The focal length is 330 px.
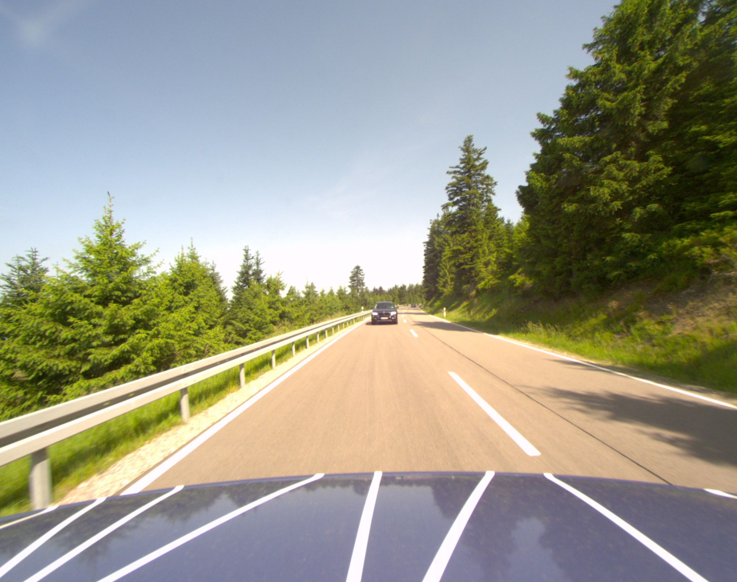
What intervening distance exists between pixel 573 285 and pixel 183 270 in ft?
80.5

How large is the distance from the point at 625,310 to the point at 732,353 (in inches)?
199

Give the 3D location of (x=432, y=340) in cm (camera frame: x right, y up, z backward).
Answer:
(280, -214, -1411)

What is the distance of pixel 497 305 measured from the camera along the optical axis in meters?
26.4

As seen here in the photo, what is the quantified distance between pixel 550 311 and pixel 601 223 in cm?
548

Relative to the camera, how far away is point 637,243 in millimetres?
12050

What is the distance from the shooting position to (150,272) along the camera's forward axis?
11.8m

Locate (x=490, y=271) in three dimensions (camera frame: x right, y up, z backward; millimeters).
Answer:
(17211, 2709, -45996)

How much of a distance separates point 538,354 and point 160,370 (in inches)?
515

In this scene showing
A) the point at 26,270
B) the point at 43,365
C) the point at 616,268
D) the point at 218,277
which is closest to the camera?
the point at 43,365

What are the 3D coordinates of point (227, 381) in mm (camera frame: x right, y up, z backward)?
(-2733, -1767, -6478)

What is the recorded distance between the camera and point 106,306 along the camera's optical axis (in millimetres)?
10908

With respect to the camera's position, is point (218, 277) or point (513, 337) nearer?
point (513, 337)

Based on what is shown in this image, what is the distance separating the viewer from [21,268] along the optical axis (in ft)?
49.2

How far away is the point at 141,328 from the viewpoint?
10669mm

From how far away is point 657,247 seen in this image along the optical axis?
11.9 metres

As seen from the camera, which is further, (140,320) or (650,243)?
(650,243)

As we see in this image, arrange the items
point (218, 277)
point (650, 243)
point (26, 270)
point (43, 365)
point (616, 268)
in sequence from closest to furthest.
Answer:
point (43, 365)
point (650, 243)
point (616, 268)
point (26, 270)
point (218, 277)

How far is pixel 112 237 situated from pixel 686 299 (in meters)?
18.4

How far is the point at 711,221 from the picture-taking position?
11.5m

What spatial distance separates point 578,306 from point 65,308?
62.6ft

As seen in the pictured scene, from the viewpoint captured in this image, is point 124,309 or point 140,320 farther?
point 124,309

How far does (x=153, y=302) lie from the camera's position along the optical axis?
11.1 meters
